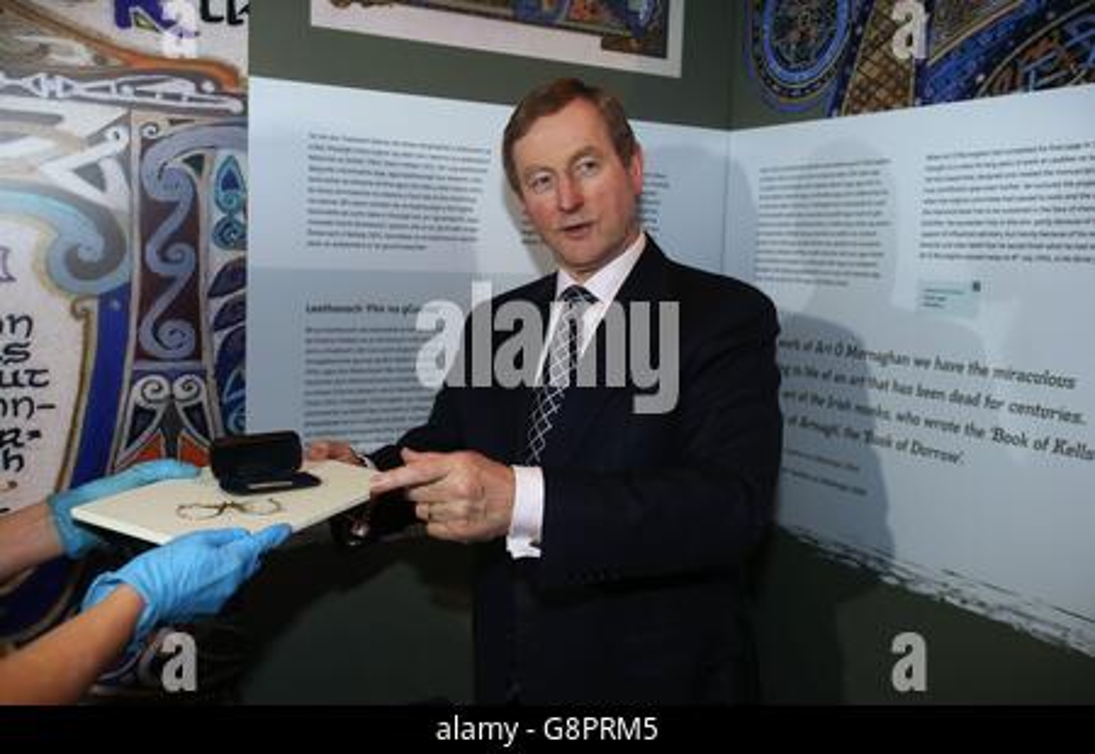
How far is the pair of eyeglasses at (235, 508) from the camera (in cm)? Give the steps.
Edge pixels: (176, 512), (281, 506)
Physical size ~ 14.0 cm
Size in the image = sqrt((281 - 176)**2 + (512 - 506)**2) = 105 px
Focal length ~ 910 px
Distance = focal length * physical size / size in the image = 910 * 14.0 / 105 = 121.3 cm
